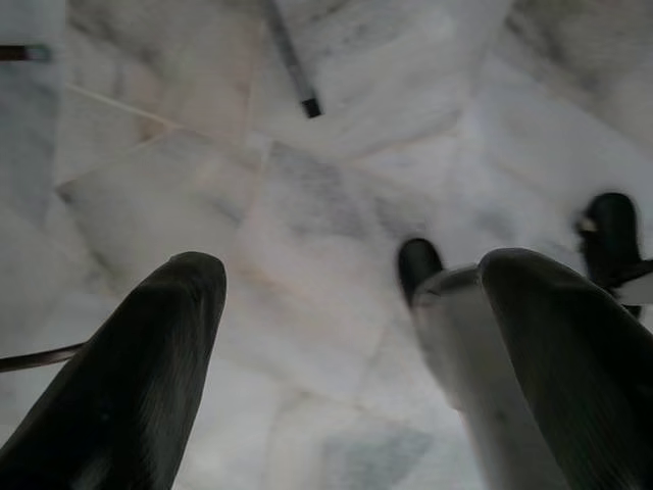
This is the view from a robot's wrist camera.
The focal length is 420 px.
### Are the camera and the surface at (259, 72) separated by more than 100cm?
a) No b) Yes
a

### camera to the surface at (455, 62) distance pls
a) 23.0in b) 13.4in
a

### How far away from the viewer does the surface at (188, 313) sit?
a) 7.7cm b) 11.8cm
a

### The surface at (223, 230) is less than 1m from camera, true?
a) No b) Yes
b

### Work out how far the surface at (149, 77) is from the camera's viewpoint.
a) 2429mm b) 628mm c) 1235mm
b

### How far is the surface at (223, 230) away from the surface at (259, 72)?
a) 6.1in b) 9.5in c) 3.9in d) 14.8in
b

